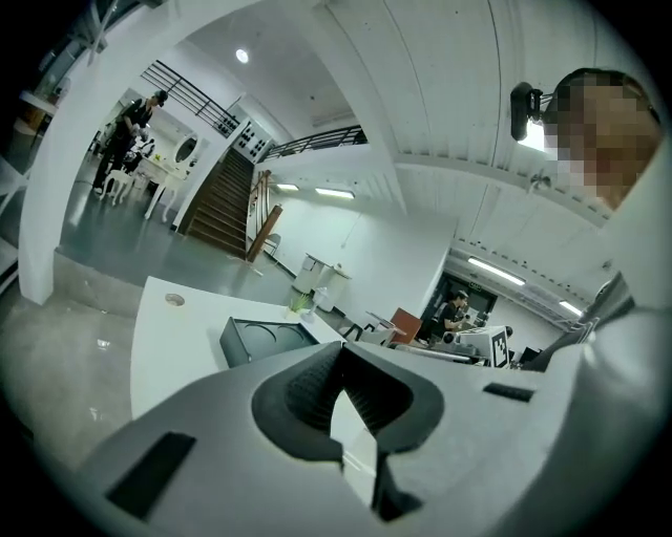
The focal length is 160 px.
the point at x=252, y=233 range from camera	3705 mm
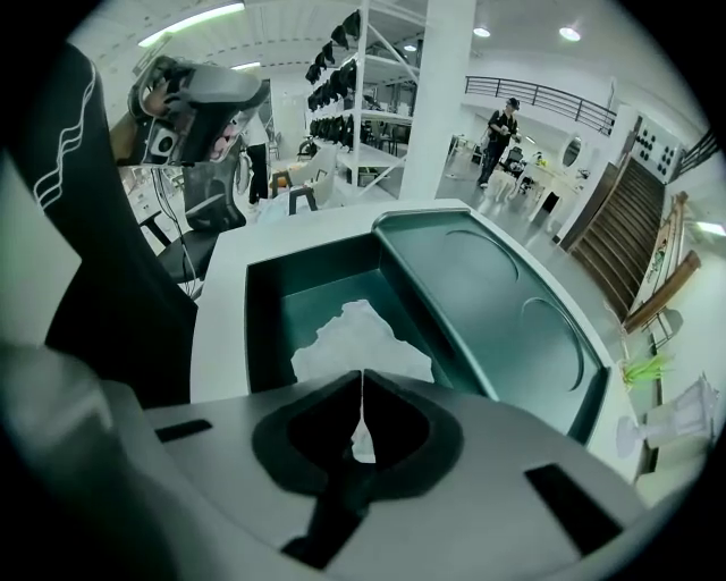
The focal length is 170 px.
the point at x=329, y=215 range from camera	320 mm
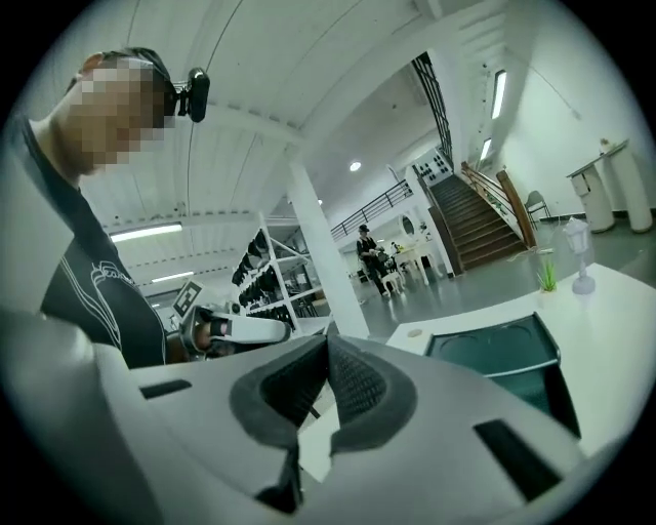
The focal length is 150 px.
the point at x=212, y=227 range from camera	2723 mm
